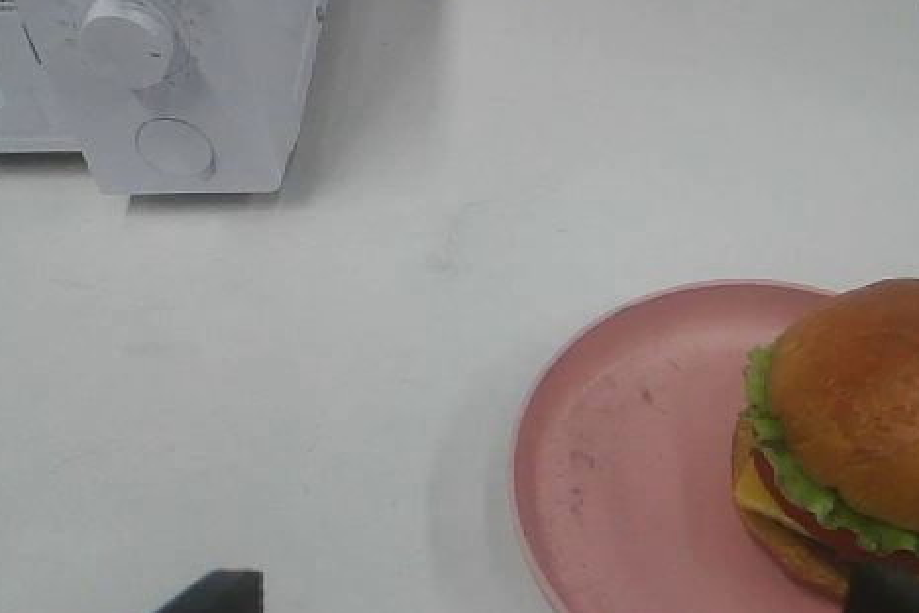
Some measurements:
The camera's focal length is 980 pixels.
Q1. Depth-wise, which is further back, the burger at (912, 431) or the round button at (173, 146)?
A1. The round button.

